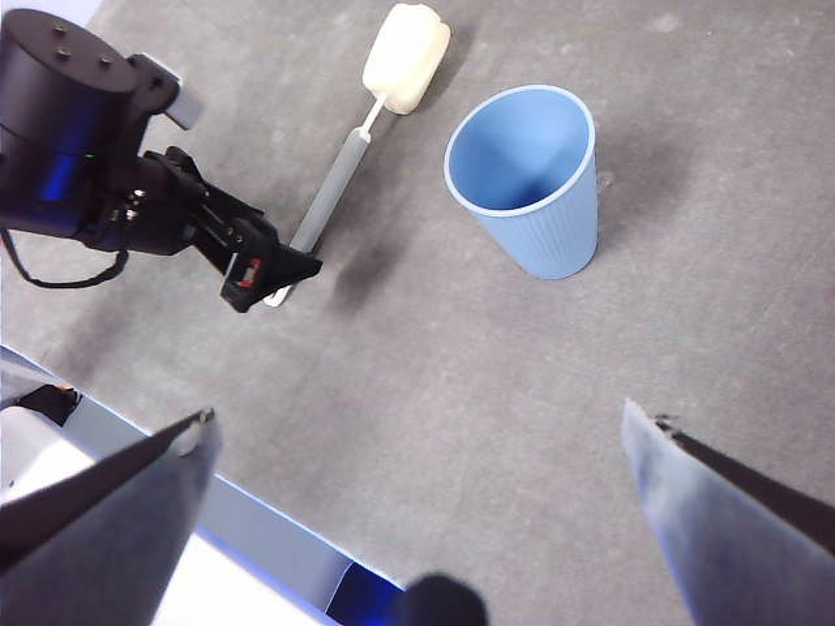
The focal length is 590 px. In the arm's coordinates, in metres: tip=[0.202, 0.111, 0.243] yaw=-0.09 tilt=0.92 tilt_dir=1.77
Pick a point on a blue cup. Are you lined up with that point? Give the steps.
Blue cup: at (519, 155)
Going straight down, the gripper lands at: (569, 550)
Offset right in the picture ≈ 0.003 m
Offset up in the picture ≈ 0.221 m
Picture right, in the arm's axes = (cos(yaw), sin(yaw)) = (cos(-0.09), sin(-0.09)) = (0.996, -0.090)
Picture up, in the arm's axes = (-sin(yaw), cos(yaw)) = (0.090, 0.996)
Move = offset right × picture right + offset up × picture up = 0.003 × (0.996, -0.090) + 0.221 × (0.090, 0.996) = (0.023, 0.220) m
Goal = tip + move = (0.202, 0.111) + (0.023, 0.220) = (0.225, 0.331) m
Distance to move = √(0.023² + 0.220²) = 0.221 m
Lined up (within 0.02 m)? 0.221 ≥ 0.02, so no
